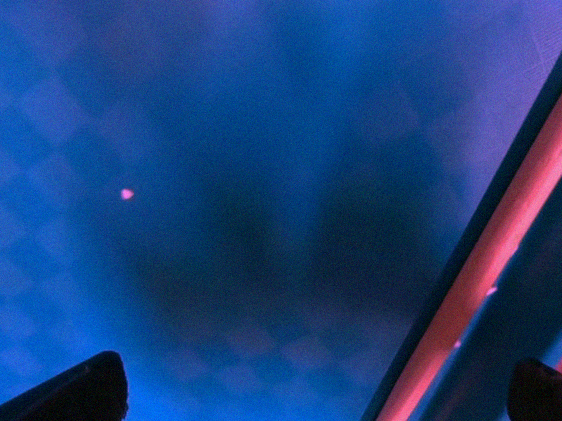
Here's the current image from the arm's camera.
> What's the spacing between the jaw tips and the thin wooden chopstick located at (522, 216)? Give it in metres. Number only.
0.058
